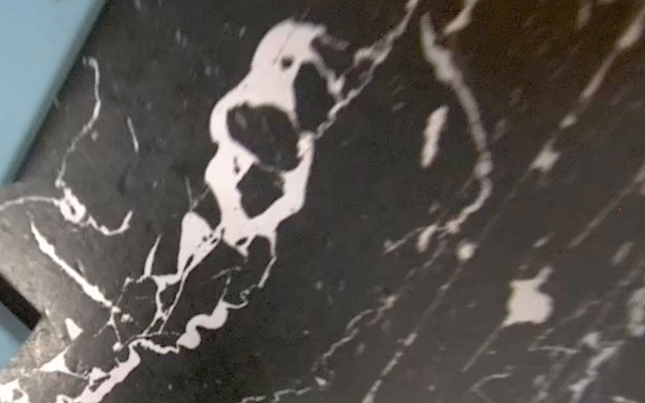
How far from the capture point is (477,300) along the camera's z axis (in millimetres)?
127

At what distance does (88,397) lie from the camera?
10.2 cm

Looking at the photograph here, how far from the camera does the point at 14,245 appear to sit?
95 mm

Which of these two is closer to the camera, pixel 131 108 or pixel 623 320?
pixel 131 108

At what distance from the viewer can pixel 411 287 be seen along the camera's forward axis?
0.401 ft

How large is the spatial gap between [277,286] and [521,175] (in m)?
0.057

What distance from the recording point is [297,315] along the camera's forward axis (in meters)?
0.115

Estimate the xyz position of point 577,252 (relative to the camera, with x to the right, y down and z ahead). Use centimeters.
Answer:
(5.4, 1.2, 13.3)

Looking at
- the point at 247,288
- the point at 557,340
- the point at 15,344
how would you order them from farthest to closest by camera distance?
1. the point at 557,340
2. the point at 247,288
3. the point at 15,344

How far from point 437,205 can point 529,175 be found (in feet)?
0.068

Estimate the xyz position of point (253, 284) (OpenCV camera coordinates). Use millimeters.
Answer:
(-16, 18, 111)

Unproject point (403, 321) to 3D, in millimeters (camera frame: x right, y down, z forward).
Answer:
(17, 26, 123)

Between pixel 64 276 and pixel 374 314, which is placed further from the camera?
pixel 374 314

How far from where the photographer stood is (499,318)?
129 mm

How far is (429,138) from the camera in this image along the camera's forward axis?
11.9 centimetres

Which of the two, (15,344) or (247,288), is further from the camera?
(247,288)

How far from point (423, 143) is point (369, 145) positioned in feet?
0.038

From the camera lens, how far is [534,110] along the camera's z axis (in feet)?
0.411

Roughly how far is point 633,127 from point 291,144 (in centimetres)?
7.3

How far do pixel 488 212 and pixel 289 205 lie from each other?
44mm

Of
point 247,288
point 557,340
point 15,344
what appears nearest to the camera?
point 15,344

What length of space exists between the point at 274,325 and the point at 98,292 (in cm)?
4.1

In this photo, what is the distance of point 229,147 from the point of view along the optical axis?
4.19 inches
